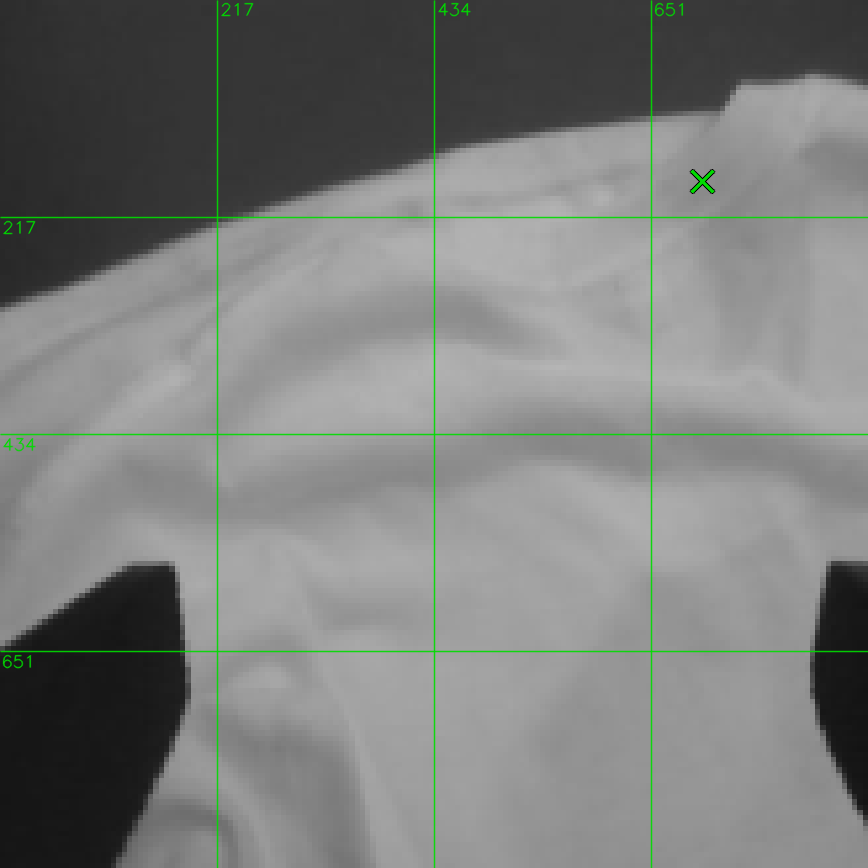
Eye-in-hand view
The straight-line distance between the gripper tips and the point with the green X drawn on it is 23.4 centimetres.
